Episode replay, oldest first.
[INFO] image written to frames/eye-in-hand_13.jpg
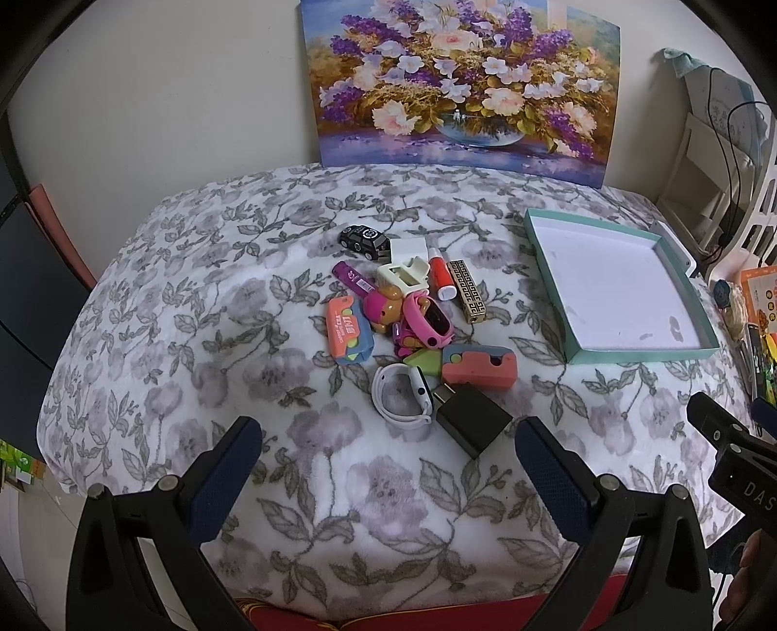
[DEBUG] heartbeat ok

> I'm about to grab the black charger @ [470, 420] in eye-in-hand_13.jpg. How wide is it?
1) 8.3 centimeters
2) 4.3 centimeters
2
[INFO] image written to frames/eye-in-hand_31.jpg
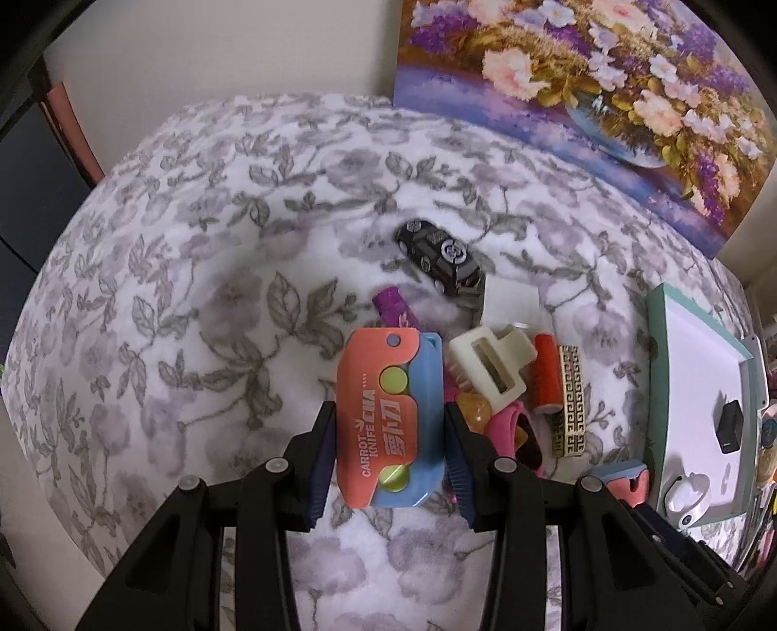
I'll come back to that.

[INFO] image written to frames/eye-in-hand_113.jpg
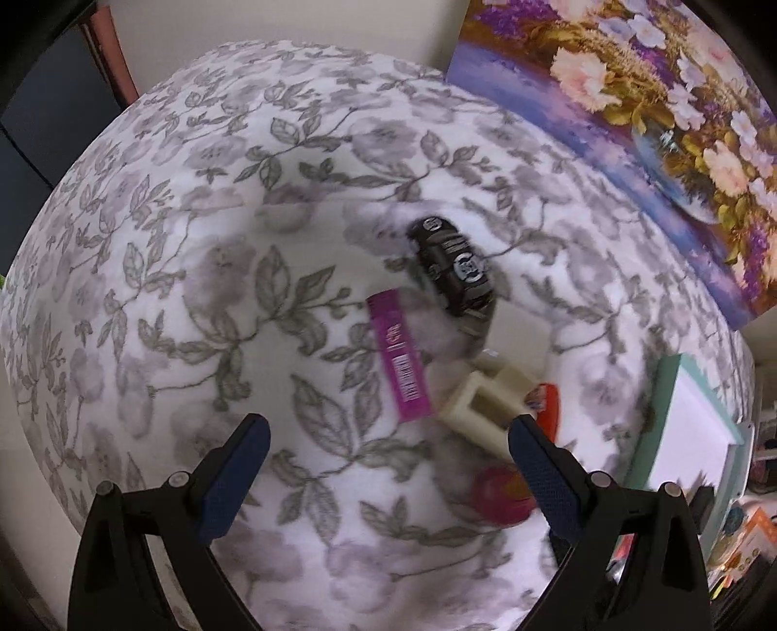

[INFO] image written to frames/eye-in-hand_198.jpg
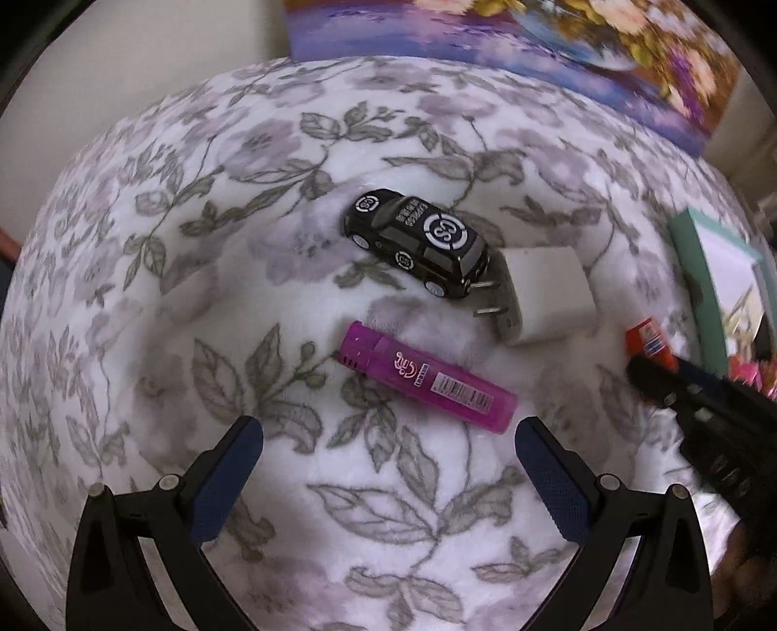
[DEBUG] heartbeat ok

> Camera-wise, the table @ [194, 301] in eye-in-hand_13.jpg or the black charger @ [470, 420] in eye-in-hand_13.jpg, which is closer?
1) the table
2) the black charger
2
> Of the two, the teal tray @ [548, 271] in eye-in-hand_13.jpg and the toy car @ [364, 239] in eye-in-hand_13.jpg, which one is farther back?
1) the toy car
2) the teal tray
1
